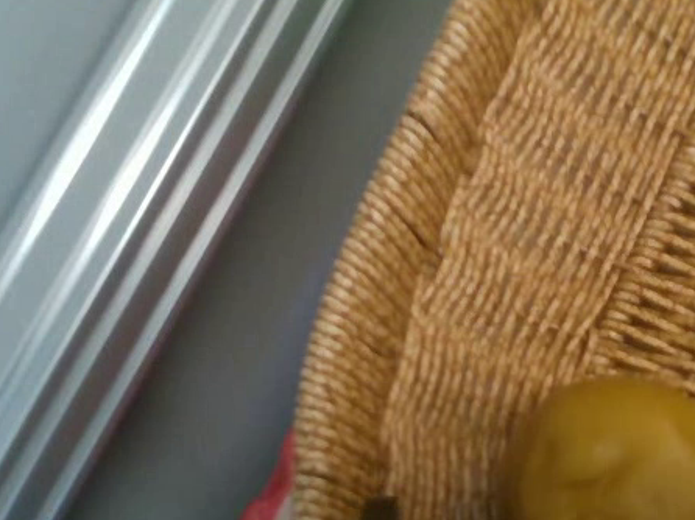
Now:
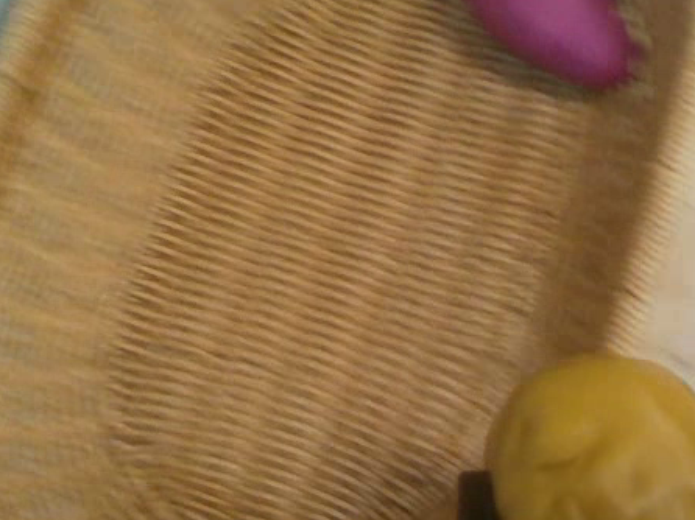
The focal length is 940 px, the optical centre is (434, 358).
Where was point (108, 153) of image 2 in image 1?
[605, 99]
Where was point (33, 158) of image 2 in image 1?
[514, 91]
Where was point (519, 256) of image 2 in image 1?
out of view
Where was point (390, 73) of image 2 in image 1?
out of view
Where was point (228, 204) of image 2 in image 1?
out of view
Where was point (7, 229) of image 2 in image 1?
[461, 205]
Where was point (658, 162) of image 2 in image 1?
out of view
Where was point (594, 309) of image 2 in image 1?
out of view
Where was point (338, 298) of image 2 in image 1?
out of view
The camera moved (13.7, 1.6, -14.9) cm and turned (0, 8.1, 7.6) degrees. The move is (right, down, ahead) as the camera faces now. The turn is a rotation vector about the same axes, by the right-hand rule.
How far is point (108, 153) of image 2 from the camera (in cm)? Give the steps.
Match in image 1: (605, 99)
Lens distortion: small
With the camera's turn undone = (605, 99) rotated by (0, -8.1, -7.6) degrees = (436, 91)
Disparity in x = 436 - 108 = 328 px
Pixels from centre = 436 - 434 = 2 px
Depth = (focal length * move right - pixels from centre * move ahead) / disparity = (940 * 13.7 - 2 * (-14.9)) / 328 = (12878 - (-29.8)) / 328 = 12907.8 / 328 = 39.4 cm
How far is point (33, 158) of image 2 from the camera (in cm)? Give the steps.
Match in image 1: (514, 91)
Lens distortion: small
With the camera's turn undone = (514, 91) rotated by (0, -8.1, -7.6) degrees = (345, 91)
Disparity in x = 345 - 33 = 312 px
Pixels from centre = 345 - 434 = -89 px
Depth = (focal length * move right - pixels from centre * move ahead) / disparity = (940 * 13.7 - (-89) * (-14.9)) / 312 = (12878 - 1326.1) / 312 = 11551.9 / 312 = 37.0 cm
